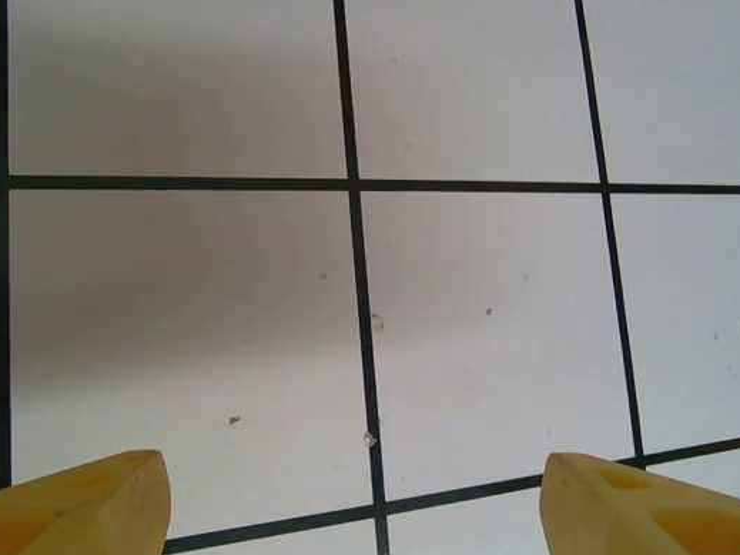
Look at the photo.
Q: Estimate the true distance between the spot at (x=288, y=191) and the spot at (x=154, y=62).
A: Best guess: 0.055 m.
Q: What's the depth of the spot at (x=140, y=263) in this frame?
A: Somewhere near 0.155 m.
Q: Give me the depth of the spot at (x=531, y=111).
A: Its depth is about 0.207 m.
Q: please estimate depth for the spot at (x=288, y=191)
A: Roughly 0.172 m from the viewpoint.
